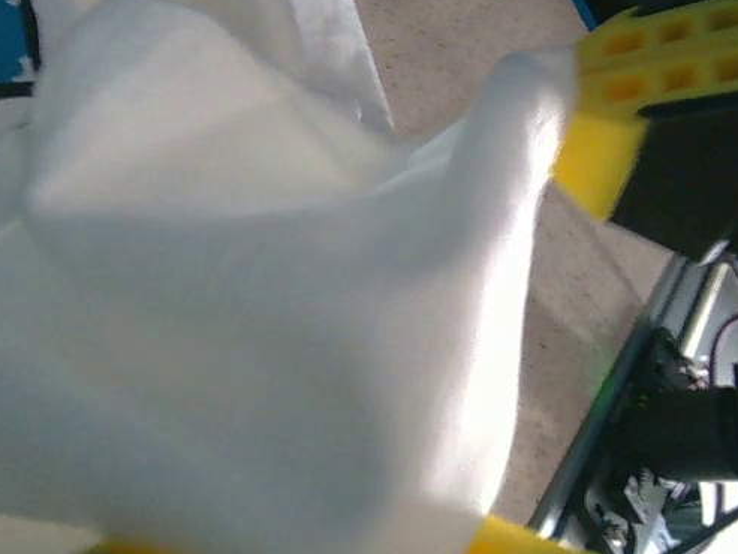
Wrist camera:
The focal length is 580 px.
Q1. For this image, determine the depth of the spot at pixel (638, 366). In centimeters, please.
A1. 46.0 cm

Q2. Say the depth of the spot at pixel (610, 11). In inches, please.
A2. 23.5 in

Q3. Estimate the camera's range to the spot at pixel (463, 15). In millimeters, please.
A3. 438 mm

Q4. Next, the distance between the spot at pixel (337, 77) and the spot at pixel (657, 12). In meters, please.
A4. 0.190 m

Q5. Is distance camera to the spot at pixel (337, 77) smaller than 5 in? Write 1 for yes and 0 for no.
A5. 0

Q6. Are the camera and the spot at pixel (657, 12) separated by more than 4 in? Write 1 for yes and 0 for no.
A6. 1

